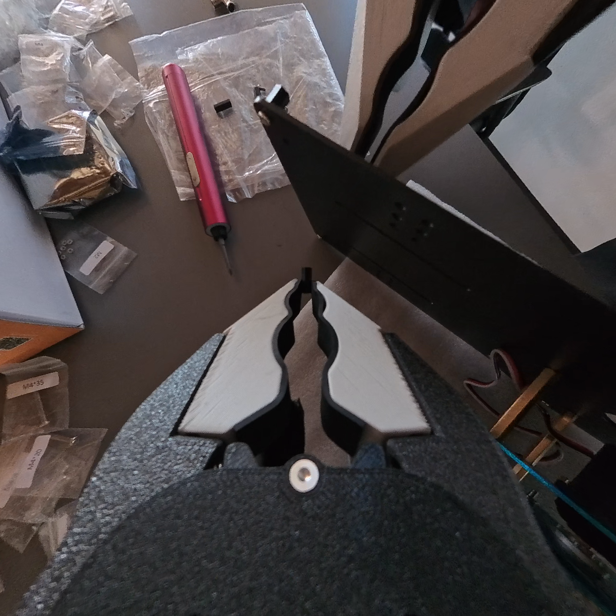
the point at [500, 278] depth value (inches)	3.2
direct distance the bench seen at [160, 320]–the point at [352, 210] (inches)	6.5
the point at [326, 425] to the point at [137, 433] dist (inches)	1.9
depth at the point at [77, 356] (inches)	7.6
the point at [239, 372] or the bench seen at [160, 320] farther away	bench seen at [160, 320]
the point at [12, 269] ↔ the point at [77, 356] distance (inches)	2.7
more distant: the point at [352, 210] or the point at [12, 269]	point at [12, 269]
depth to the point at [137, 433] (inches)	2.5
